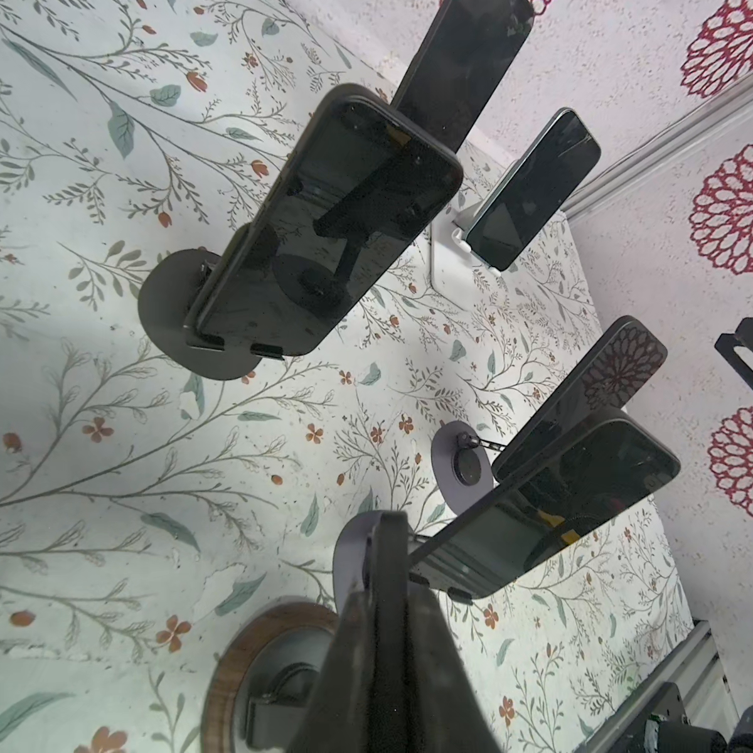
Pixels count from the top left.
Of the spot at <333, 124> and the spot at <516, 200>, the spot at <333, 124> is higher.
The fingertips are 17.5 cm off the table.
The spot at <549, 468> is 15.4 cm above the table.
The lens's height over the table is 25.6 cm.
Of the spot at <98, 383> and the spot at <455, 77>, the spot at <98, 383> is lower.
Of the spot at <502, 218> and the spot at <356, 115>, the spot at <356, 115> is higher.
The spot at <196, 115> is 0.0 cm above the table.
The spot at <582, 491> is 15.5 cm above the table.
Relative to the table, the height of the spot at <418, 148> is 17.6 cm.
